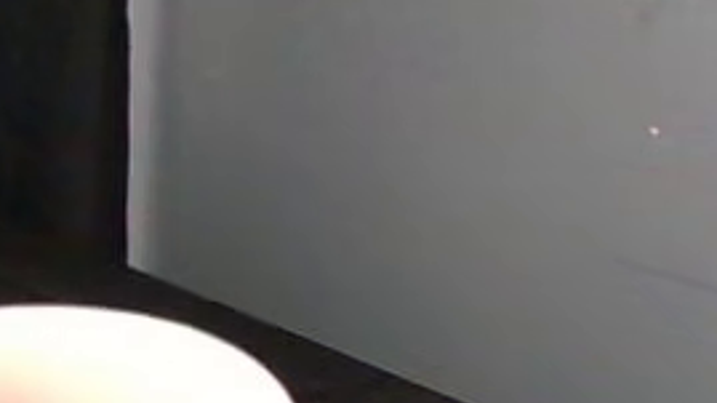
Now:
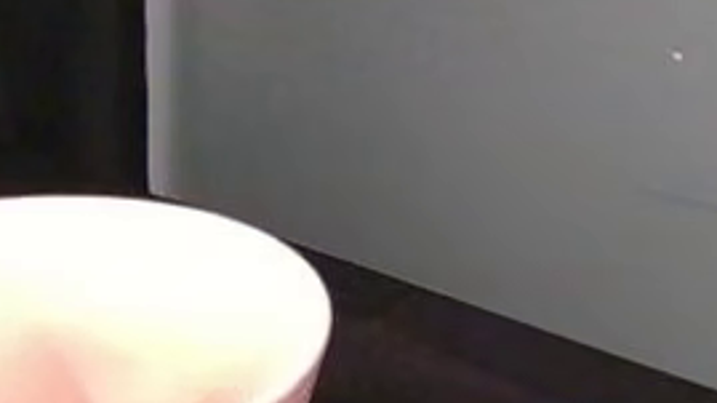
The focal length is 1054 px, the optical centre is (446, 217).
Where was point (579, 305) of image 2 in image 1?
[553, 369]
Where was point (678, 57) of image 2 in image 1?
[654, 132]
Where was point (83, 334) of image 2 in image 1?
out of view
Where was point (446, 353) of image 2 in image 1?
out of view
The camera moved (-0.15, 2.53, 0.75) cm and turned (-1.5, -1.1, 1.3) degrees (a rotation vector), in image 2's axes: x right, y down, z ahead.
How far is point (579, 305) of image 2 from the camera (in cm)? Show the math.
Same point in image 1: (553, 369)
Lens distortion: small
Corrected for the turn = (553, 369) rotated by (1.5, 1.1, -1.3) degrees = (576, 339)
Disparity in y = 339 - 305 = 34 px
Pixels from centre = 339 - 217 = 122 px
Depth = (focal length * move down - pixels from centre * move ahead) / disparity = (1054 * 2.53 - 122 * 0.75) / 34 = (2666.62 - 91.5) / 34 = 2575.12 / 34 = 75.7 cm
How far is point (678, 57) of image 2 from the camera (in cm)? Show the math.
Same point in image 1: (654, 132)
Lens distortion: small
Corrected for the turn = (654, 132) rotated by (1.5, 1.1, -1.3) degrees = (673, 99)
Disparity in y = 99 - 57 = 42 px
Pixels from centre = 99 - 217 = -118 px
Depth = (focal length * move down - pixels from centre * move ahead) / disparity = (1054 * 2.53 - (-118) * 0.75) / 42 = (2666.62 - (-88.5)) / 42 = 2755.12 / 42 = 65.6 cm
